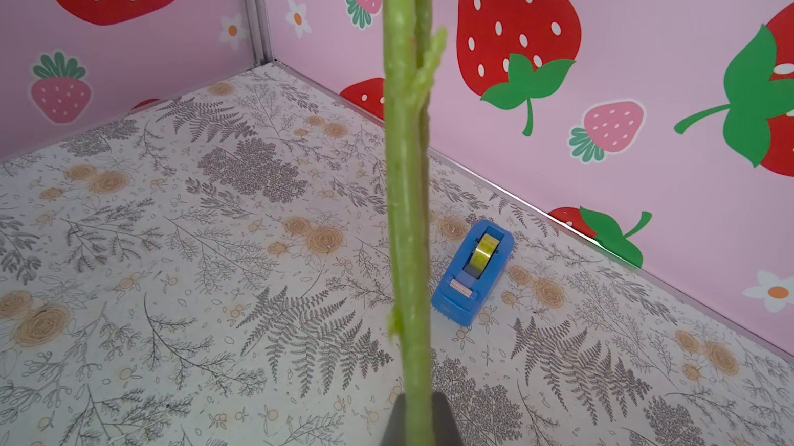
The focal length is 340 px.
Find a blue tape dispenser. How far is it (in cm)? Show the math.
Pixel: (484, 253)
Edge pixels: (448, 316), (499, 227)
Size in pixels = √((499 − 448)² + (316 − 227)²) = 103 px
Physical size ≈ 12.2 cm
Distance = focal length × physical size / size in pixels = 340 × 12.2 / 103 = 40.3 cm
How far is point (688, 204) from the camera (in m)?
0.44
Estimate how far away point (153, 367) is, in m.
0.31
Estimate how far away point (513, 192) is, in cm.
58.0
